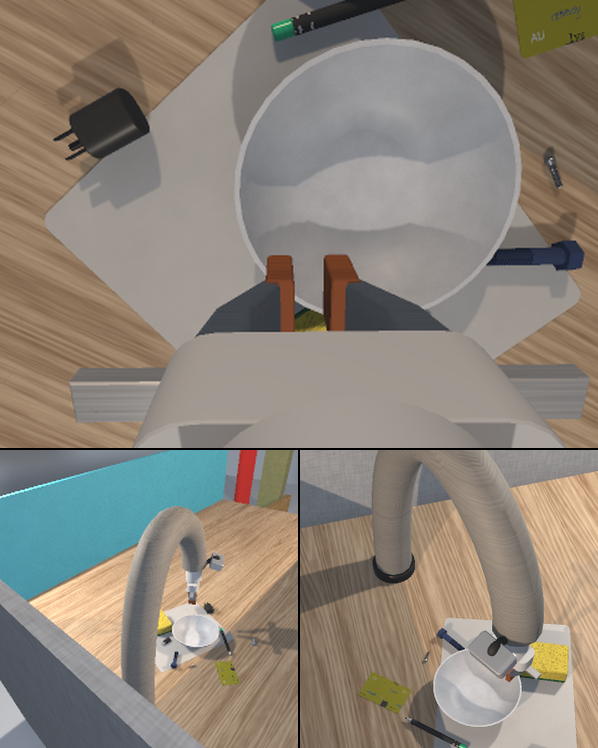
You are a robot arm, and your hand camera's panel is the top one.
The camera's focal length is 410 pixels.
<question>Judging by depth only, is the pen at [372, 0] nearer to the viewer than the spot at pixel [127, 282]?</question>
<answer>Yes.</answer>
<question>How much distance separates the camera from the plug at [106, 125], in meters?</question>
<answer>It's roughly 0.225 meters from the lens.</answer>
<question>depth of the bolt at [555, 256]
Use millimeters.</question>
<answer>I'd estimate 279 millimeters.</answer>
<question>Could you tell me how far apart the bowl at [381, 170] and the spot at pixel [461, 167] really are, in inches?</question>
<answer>Looks like 1.9 inches.</answer>
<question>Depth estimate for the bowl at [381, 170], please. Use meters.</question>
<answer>Roughly 0.267 meters.</answer>
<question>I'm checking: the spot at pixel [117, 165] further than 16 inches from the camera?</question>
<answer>No.</answer>
